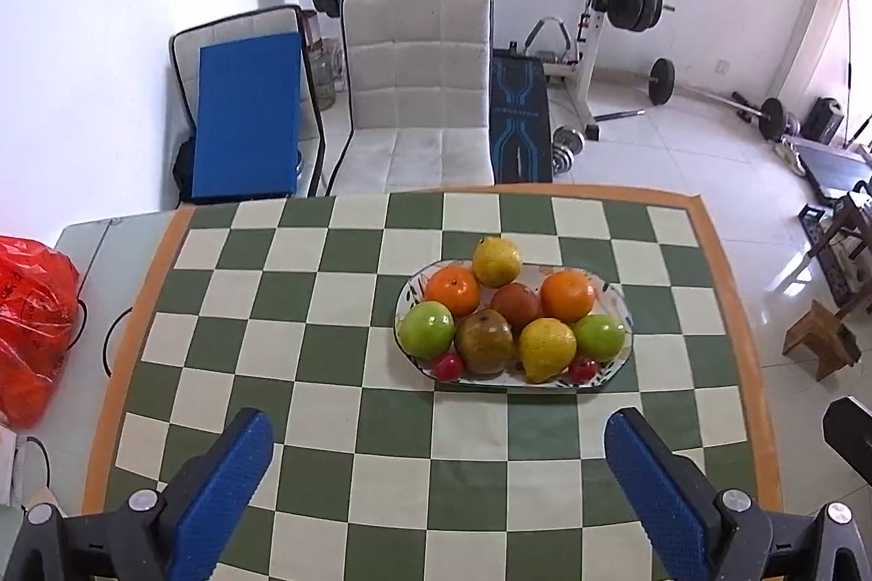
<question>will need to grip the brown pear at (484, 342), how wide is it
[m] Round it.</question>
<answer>Just about 0.06 m.</answer>
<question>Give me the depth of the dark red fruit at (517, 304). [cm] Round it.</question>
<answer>Depth: 44 cm.</answer>
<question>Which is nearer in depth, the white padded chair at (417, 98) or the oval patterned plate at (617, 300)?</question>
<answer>It's the oval patterned plate.</answer>
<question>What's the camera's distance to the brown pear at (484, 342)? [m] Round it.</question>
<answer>I'd say 0.41 m.</answer>
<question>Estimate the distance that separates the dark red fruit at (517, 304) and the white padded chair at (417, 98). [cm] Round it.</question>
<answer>Roughly 88 cm.</answer>
